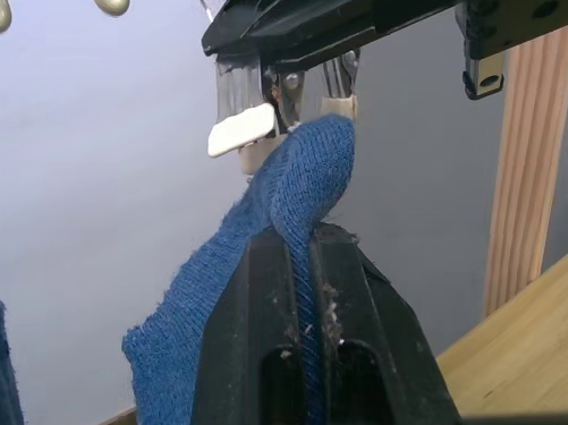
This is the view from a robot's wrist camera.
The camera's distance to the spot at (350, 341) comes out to 6.4 cm.
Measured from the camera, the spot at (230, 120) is 15.0 cm away.
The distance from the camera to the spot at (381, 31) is 12.6 cm.
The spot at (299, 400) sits 6.2 cm from the camera.
